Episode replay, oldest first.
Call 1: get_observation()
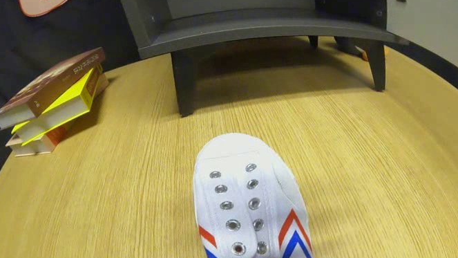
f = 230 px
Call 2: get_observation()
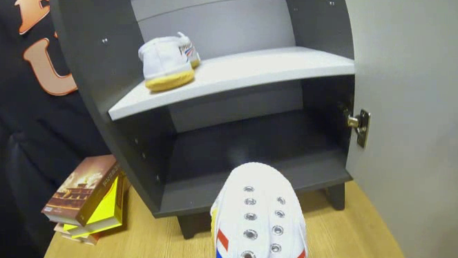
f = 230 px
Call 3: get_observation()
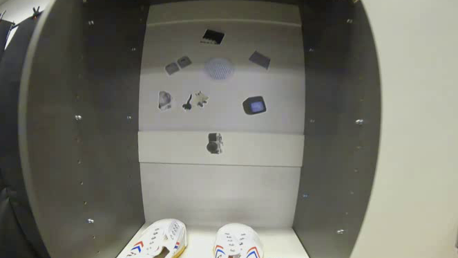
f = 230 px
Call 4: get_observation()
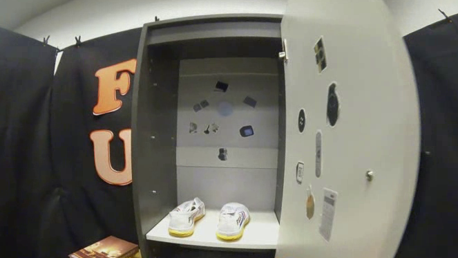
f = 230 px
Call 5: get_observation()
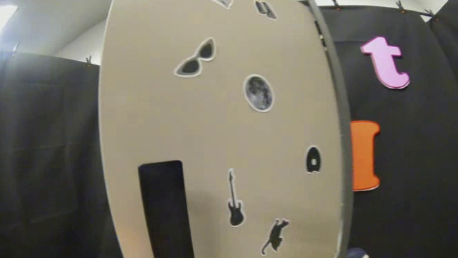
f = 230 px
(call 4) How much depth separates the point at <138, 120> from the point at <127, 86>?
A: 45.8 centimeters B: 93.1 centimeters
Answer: A
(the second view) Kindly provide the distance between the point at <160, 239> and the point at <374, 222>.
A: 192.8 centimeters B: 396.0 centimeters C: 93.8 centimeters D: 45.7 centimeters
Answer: D
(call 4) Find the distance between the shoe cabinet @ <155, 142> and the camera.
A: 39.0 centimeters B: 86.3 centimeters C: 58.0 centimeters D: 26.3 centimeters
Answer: C
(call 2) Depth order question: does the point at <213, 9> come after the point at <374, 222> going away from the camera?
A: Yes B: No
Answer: A
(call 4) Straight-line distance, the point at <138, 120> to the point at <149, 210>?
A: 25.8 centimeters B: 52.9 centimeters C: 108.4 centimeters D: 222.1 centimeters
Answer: A
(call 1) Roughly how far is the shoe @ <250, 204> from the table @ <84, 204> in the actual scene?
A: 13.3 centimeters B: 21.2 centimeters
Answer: B
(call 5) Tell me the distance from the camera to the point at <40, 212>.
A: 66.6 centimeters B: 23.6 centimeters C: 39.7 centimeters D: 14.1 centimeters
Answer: A
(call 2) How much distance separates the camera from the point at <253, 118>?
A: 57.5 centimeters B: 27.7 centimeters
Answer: A
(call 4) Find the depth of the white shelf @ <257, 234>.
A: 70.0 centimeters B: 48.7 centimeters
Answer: B
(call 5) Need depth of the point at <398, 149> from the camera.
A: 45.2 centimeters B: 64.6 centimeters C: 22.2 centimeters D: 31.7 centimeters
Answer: B
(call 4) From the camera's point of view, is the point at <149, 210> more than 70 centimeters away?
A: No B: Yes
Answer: A
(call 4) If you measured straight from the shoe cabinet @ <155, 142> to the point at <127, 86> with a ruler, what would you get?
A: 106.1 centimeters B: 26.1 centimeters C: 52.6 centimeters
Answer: C
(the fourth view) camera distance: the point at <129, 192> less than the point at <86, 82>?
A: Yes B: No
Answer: A
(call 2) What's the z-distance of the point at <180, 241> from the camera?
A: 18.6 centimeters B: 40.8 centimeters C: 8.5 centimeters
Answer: B
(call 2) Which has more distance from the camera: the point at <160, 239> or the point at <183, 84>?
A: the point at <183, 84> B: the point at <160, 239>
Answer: B
